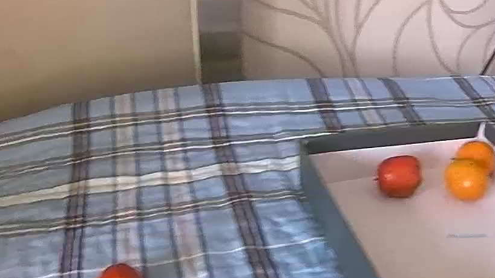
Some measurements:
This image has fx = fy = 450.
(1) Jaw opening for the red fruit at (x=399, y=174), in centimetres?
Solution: 3.4 cm
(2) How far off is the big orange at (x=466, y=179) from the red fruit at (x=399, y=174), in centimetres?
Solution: 5.5 cm
